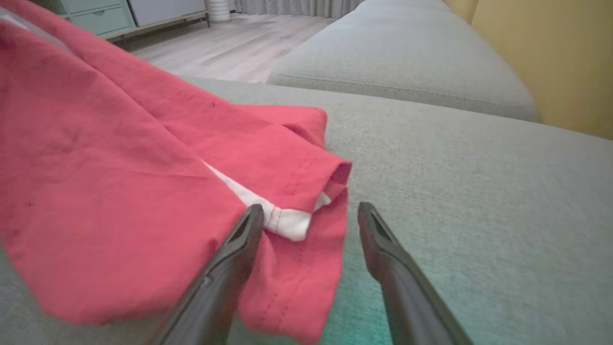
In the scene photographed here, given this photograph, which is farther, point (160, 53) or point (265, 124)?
point (160, 53)

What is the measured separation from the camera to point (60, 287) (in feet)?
0.30

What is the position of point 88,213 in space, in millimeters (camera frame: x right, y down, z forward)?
(-104, 11, 109)

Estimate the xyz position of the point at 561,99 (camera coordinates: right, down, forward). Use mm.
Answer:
(453, -162, 393)

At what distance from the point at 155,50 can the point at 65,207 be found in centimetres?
244.4

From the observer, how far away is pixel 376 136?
0.22 metres

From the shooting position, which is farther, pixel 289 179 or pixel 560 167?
pixel 560 167

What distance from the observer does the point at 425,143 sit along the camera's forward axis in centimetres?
21.3

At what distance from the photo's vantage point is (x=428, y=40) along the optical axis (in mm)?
575

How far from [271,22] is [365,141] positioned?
3251mm

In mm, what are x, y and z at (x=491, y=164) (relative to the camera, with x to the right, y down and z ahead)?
(155, -22, 194)

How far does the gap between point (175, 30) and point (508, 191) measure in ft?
10.73

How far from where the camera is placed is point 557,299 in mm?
115

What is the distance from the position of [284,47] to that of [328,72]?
1743mm

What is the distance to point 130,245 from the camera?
9.9 centimetres

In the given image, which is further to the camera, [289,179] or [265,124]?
[265,124]

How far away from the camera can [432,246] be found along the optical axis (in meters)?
0.14

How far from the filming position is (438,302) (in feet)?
0.21

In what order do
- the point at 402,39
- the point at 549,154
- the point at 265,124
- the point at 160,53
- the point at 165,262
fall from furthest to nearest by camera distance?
the point at 160,53 > the point at 402,39 > the point at 549,154 > the point at 265,124 > the point at 165,262

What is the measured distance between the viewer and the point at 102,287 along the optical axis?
0.09 metres

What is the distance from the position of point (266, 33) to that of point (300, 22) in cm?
68.8

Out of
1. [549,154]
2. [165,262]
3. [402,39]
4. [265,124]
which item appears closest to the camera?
[165,262]

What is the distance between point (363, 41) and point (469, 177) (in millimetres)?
509
